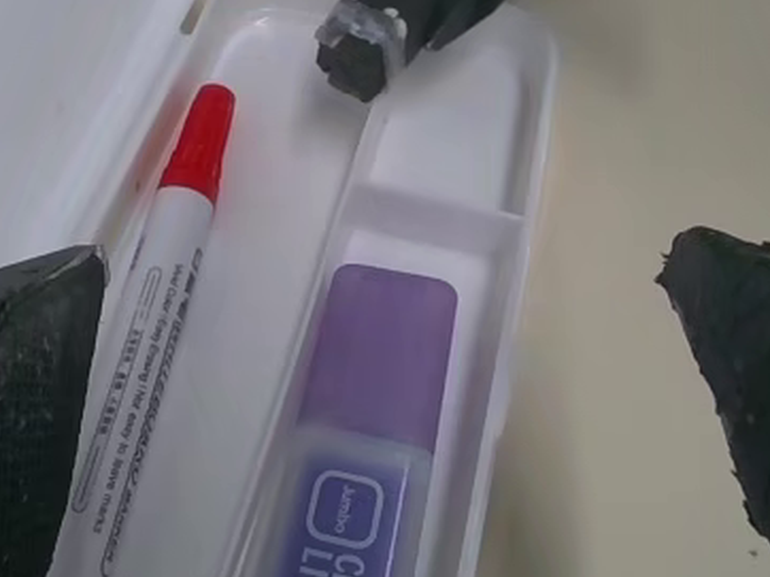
Exceeds 0.053 m in width: the lid at (383, 335)?
(1) Yes (2) No
Answer: (2)
